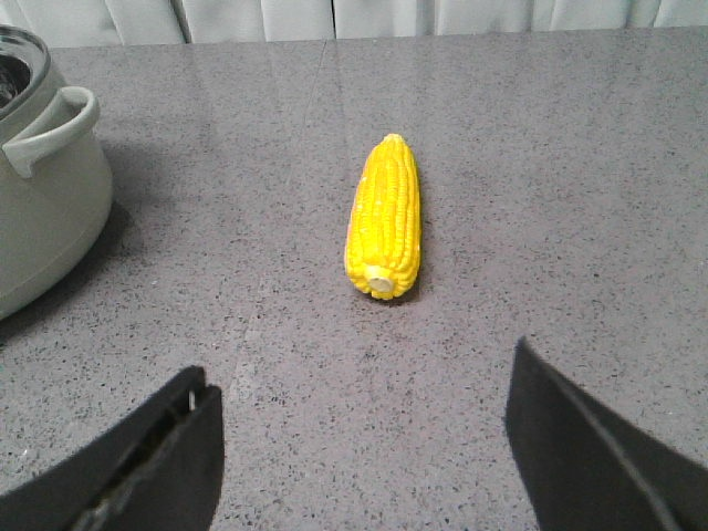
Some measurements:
measured depth of the corn at 385,215: 37.3 centimetres
the corn at 385,215 physical width: 5.1 centimetres
